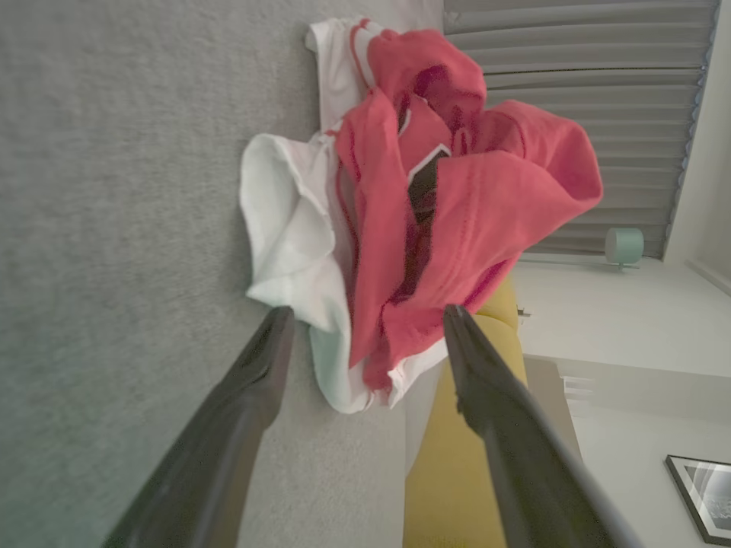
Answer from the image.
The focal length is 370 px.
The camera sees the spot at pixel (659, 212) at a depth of 3.19 metres.
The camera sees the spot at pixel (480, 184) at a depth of 0.14 metres.
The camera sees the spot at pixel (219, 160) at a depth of 0.13 metres.
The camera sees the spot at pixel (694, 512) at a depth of 1.29 metres.
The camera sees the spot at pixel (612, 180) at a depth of 3.17 metres.
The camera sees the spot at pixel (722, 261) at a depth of 2.80 metres.
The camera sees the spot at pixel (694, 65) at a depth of 2.77 metres.
